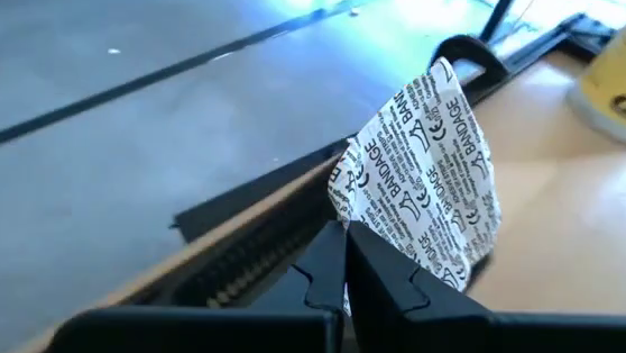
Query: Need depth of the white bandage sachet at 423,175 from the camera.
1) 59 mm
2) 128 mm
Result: 2)
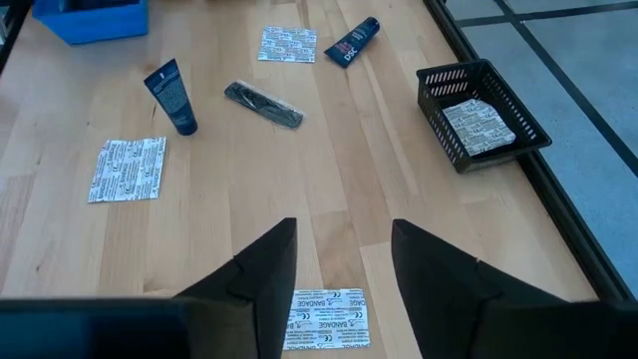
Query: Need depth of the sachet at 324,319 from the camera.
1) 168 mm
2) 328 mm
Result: 2)
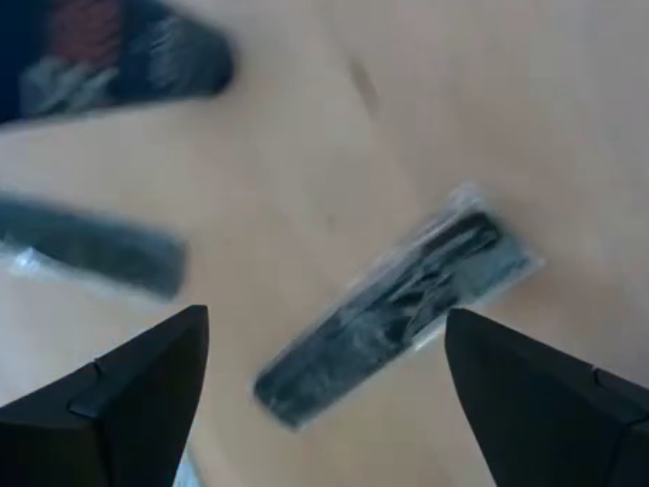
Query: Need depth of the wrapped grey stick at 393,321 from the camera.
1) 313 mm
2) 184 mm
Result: 2)
